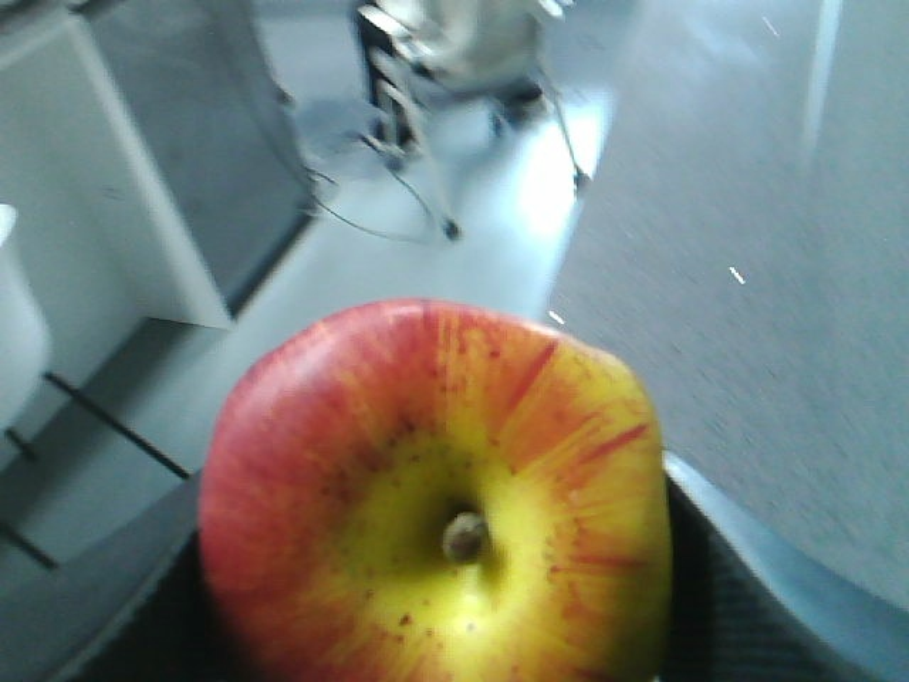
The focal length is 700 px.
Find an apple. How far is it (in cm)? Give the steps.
Location: (433, 503)
Edges: (202, 490), (665, 490)
Size in the image = 665 - 202 = 463 px
Physical size: about 5.9 cm
Distance from the camera = focal length * physical size / size in the image = 700 * 5.9 / 463 = 8.9 cm
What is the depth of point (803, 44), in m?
1.04
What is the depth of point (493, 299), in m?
2.02
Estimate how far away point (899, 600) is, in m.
0.45
